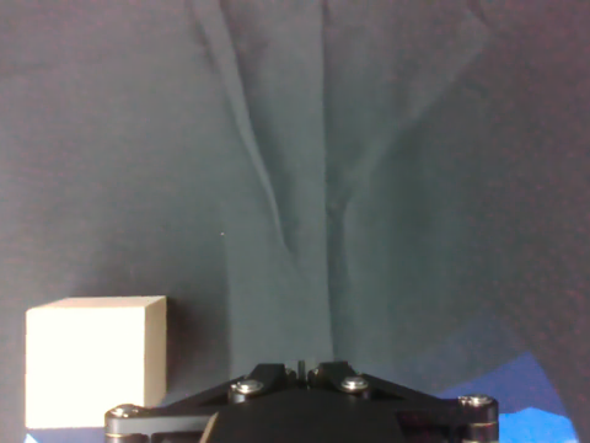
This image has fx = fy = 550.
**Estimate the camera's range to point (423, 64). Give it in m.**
0.364 metres.

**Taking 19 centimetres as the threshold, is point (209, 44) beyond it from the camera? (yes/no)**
Yes

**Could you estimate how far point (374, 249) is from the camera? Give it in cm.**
Roughly 35.8 centimetres.

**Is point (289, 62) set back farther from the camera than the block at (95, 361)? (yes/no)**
Yes

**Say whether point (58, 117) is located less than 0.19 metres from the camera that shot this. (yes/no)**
No

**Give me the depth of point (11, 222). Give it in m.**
About 0.352 metres from the camera.

